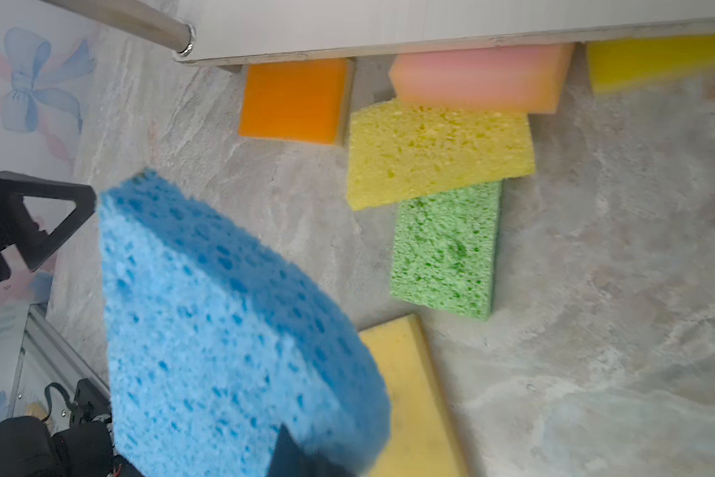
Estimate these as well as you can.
Which side of the orange-faced sponge at (x=295, y=105), right or left in the camera view, faces away from the tan-yellow sponge at (x=418, y=150)?
(1) right (2) left
(2)
For a viewer looking at a mirror reflection of this photo, which item sits on the left-hand side, the tan-yellow sponge at (x=418, y=150) or the orange-faced sponge at (x=295, y=105)?
(1) the orange-faced sponge (2) the tan-yellow sponge
(2)
